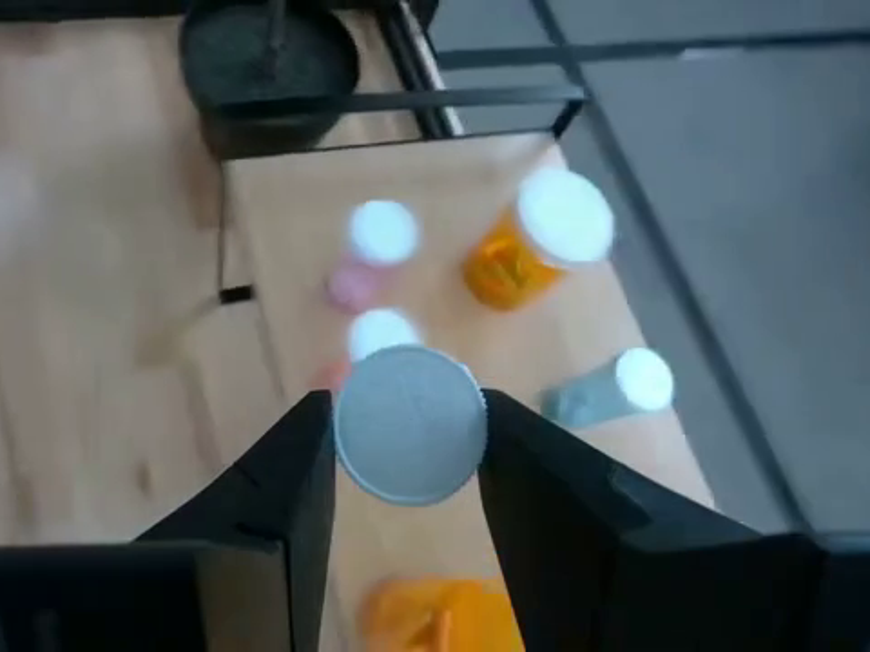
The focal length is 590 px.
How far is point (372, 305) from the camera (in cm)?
28.5
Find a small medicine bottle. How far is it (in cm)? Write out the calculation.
Position in the image: (408, 422)
Endpoints: (410, 345), (410, 506)
Apparent span = 506 - 345 = 161 px
True span: about 2.6 cm
Distance from the camera = focal length * true span / apparent span = 590 * 2.6 / 161 = 9.5 cm
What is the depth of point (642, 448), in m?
0.30
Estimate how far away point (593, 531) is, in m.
0.07
